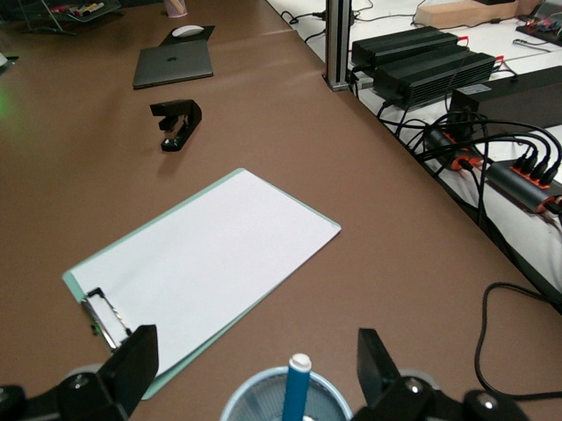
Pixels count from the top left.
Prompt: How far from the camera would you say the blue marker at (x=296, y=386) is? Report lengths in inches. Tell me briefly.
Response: It's 8.6 in away.

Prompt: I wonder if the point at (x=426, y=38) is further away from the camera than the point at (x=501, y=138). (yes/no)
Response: Yes

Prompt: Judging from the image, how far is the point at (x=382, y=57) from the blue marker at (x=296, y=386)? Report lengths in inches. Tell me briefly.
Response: That's roughly 31.0 in.

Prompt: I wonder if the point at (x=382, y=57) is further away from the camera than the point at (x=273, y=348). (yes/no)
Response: Yes

